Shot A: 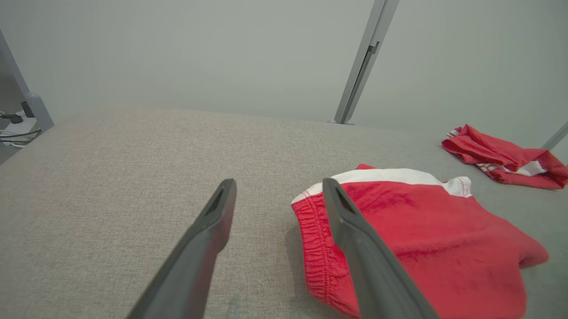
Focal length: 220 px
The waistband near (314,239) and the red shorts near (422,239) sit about 103 millimeters from each other.
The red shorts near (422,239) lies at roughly 188 millimeters from the camera.
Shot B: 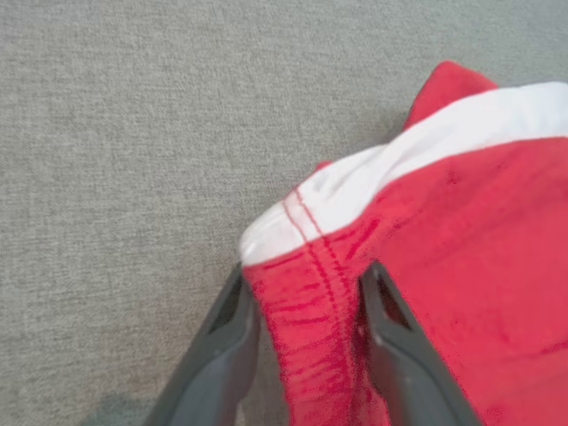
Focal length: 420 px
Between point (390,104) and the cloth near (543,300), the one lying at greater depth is point (390,104).
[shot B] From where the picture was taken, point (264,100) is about 178 millimeters away.
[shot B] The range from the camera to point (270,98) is 180 millimeters.
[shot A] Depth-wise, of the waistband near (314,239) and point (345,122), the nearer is the waistband near (314,239).
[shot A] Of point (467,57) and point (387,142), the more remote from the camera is point (467,57).
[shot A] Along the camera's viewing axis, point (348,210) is 84 millimeters out.
